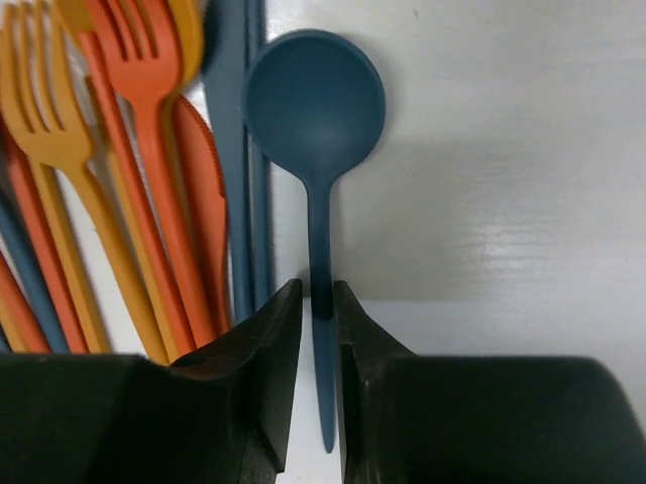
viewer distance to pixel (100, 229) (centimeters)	13.6
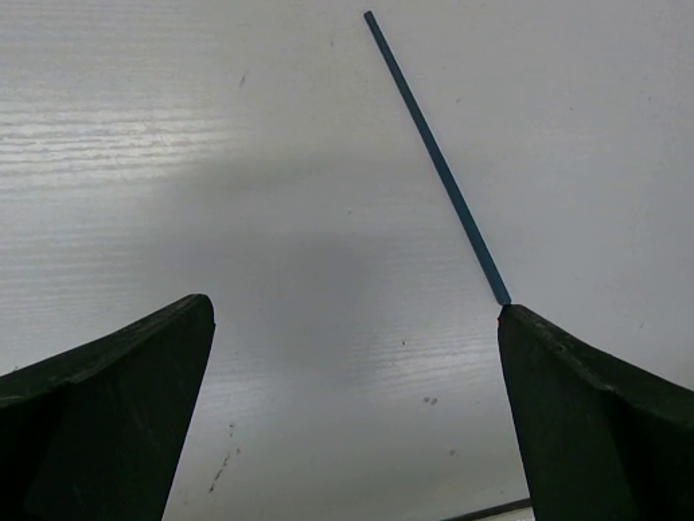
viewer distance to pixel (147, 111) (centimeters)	25.5
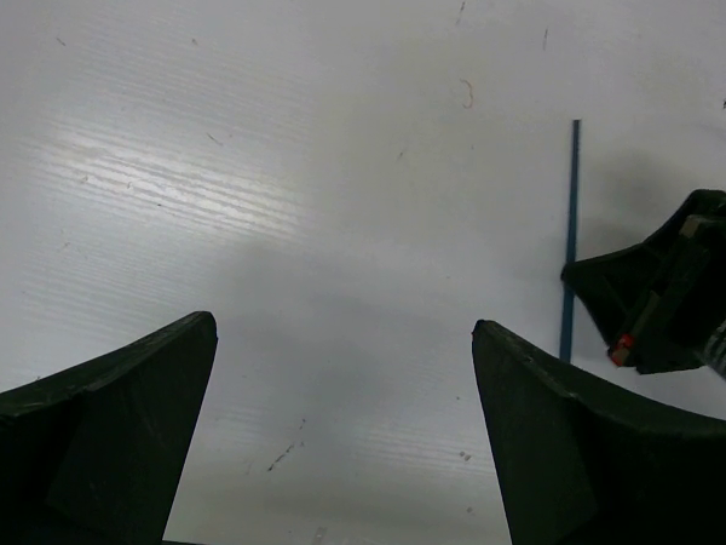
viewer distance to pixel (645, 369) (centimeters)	25.8
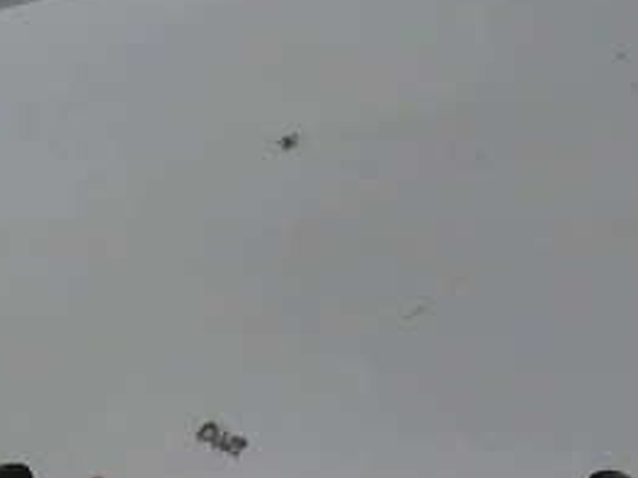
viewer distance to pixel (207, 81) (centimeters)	57.5
